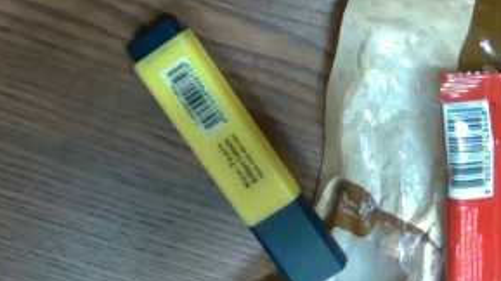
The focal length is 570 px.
### How long is the yellow highlighter, measured along its longest visible side? In centimetres, please.
11.6

### I need the width of the yellow highlighter. In centimetres, please.
2.4

### What's the camera depth reading for the yellow highlighter? In centimetres, please.
20.4

